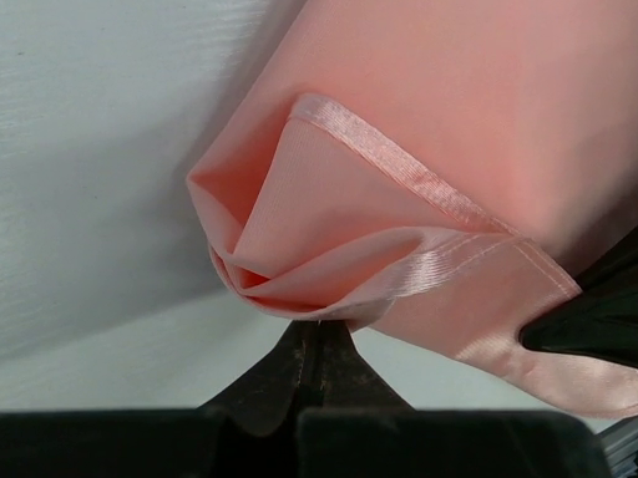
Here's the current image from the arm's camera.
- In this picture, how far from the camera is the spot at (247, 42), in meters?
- It's about 0.128 m away.
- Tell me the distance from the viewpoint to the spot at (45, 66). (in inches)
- Its depth is about 4.4 in.
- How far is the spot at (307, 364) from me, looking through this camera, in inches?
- Maybe 3.8 in.
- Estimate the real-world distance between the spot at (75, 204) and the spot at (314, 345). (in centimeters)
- The distance is about 7.3 cm.
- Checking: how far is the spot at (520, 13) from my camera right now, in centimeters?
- Estimated at 15.4 cm.
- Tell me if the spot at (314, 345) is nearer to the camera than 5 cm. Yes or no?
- No
